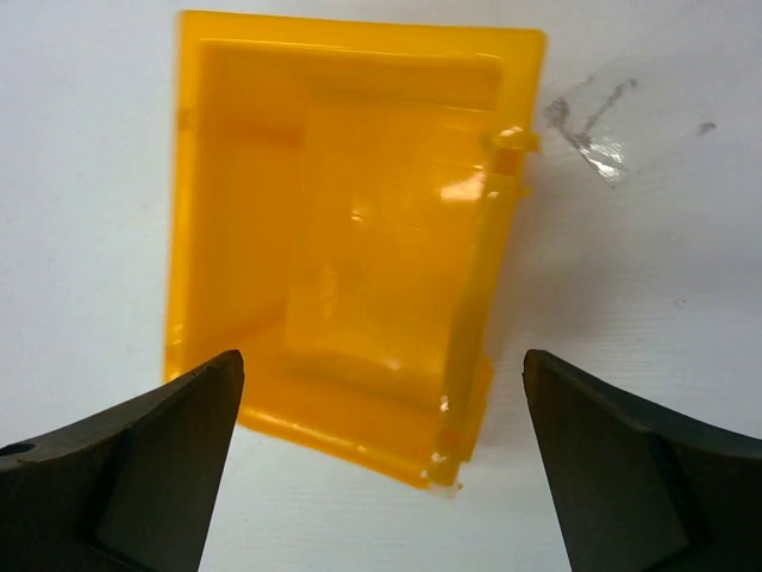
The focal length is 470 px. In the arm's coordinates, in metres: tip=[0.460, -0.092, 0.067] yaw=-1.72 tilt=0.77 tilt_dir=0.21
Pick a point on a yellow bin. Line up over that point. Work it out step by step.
Yellow bin: pixel (344, 237)
Where the gripper would land: (443, 302)
Offset right in the image ≈ -0.049 m
Offset up in the image ≈ 0.030 m
Image right, in the arm's axes = (cos(yaw), sin(yaw)) = (cos(-1.72), sin(-1.72)) = (-0.149, -0.989)
Image up, in the arm's axes = (-sin(yaw), cos(yaw)) = (0.989, -0.149)
Move = offset right × image right + offset up × image up = -0.049 × (-0.149, -0.989) + 0.030 × (0.989, -0.149) = (0.037, 0.044) m
Goal = tip + move = (0.460, -0.092) + (0.037, 0.044) = (0.497, -0.048) m
Length of the move = √(0.037² + 0.044²) = 0.057 m
Already lined up (within 0.02 m)? 0.057 ≥ 0.02, so no
